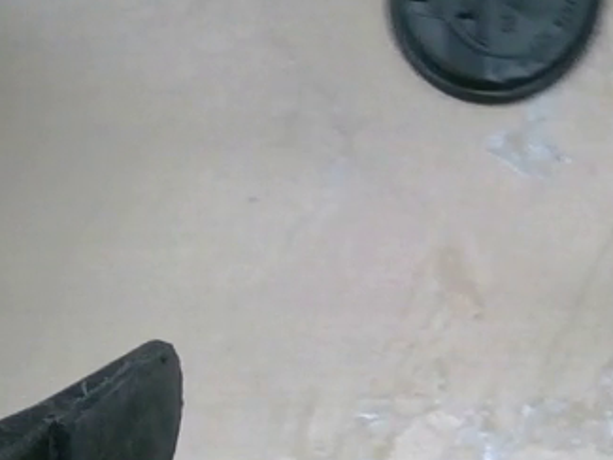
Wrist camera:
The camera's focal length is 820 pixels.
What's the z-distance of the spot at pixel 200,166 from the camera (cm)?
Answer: ~36.7 cm
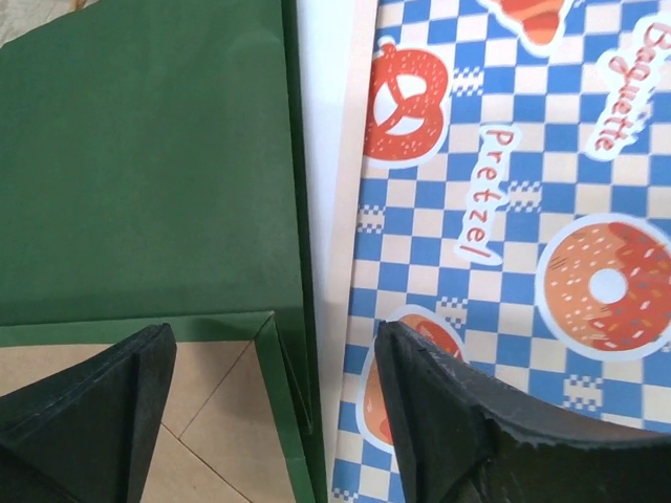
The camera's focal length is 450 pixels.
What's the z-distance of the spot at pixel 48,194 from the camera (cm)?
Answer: ~22.2 cm
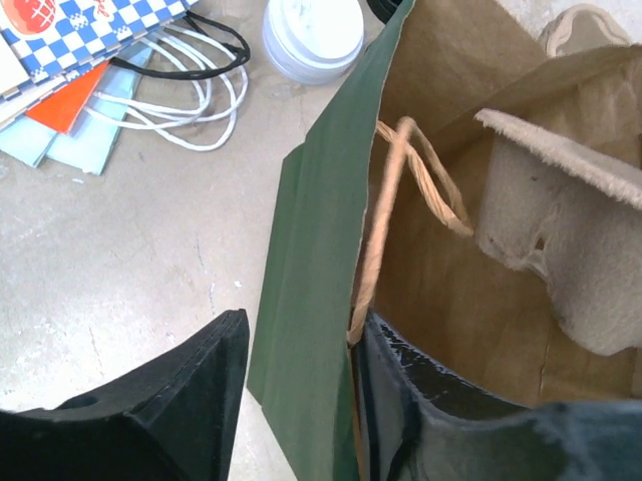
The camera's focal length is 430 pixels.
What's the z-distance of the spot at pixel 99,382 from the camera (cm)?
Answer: ~34.5 cm
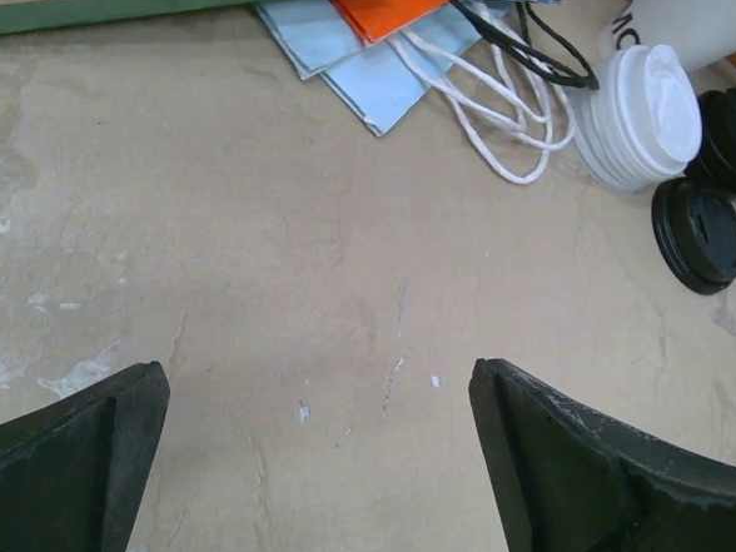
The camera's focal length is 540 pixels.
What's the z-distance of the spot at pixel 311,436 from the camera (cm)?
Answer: ~22.6 cm
